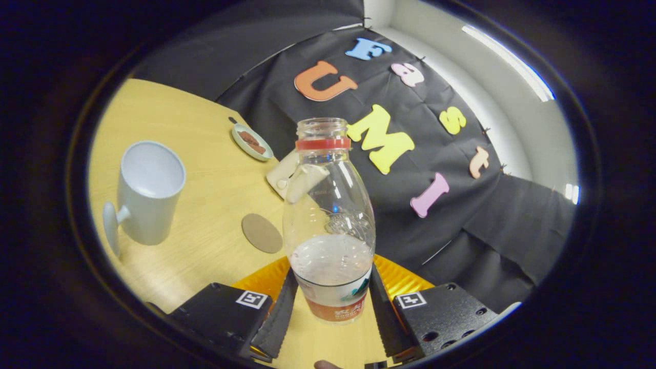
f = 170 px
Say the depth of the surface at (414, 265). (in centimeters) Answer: Approximately 90.3 cm
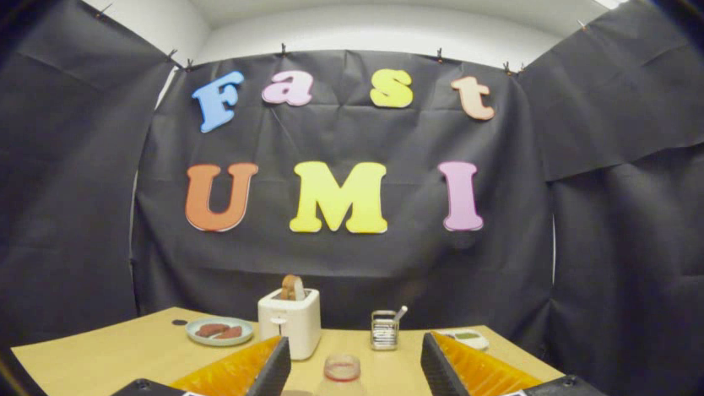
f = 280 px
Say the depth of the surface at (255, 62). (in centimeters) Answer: Approximately 125.8 cm
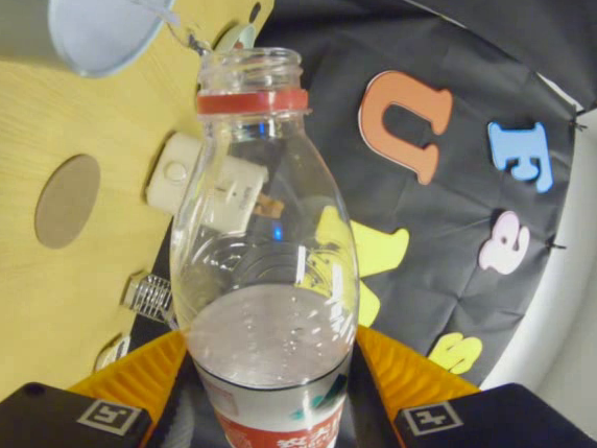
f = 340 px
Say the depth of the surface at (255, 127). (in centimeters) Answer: Approximately 9.0 cm
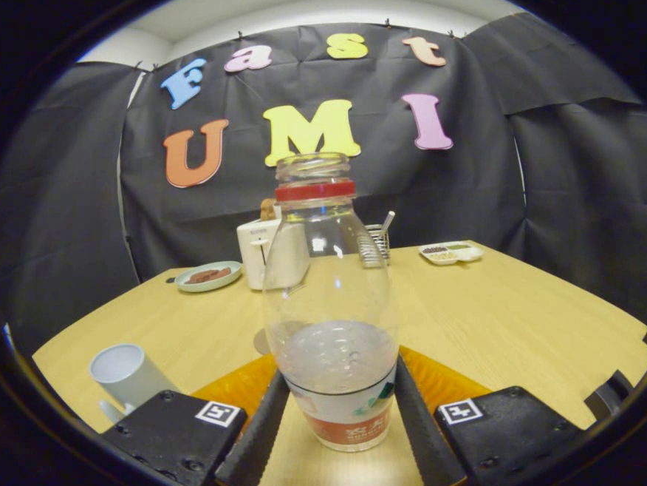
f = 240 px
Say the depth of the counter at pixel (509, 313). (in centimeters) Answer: Approximately 28.0 cm
